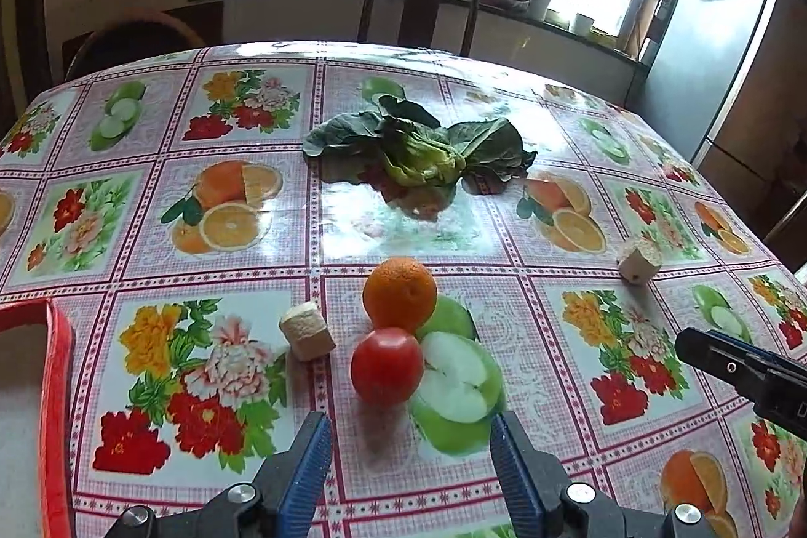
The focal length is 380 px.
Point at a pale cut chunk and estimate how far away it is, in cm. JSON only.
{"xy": [306, 338], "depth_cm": 15.6}
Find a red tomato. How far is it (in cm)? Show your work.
Location: (385, 365)
Edge pixels: (387, 329), (387, 407)
Span in pixels = 407 - 329 = 78 px
Physical span ≈ 3.2 cm
Distance = focal length * physical span / span in pixels = 380 * 3.2 / 78 = 15.6 cm
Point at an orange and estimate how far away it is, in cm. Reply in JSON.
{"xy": [399, 293], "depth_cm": 16.9}
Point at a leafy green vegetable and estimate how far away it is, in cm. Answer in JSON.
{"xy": [422, 149], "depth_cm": 23.8}
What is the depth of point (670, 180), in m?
0.356
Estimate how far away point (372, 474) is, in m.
0.145
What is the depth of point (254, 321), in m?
0.177
